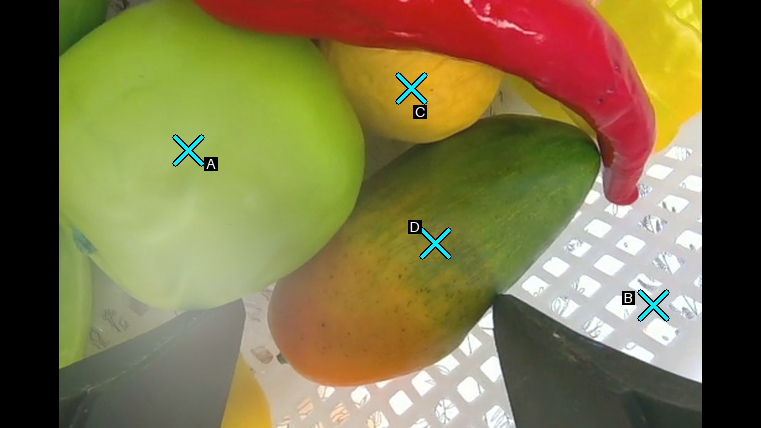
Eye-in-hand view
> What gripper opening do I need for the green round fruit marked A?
The green round fruit marked A: about 6.6 centimetres.
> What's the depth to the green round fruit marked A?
The camera is 9.7 centimetres from the green round fruit marked A.
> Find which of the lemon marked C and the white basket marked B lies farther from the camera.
I think the white basket.
